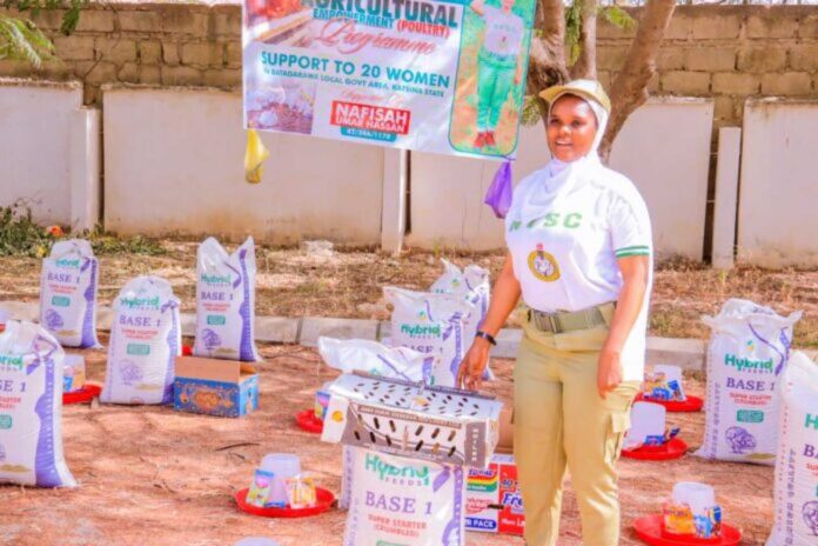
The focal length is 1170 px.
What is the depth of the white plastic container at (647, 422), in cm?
551.2
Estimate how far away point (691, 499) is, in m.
4.40
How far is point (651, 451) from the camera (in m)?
5.50
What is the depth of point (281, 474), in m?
4.59
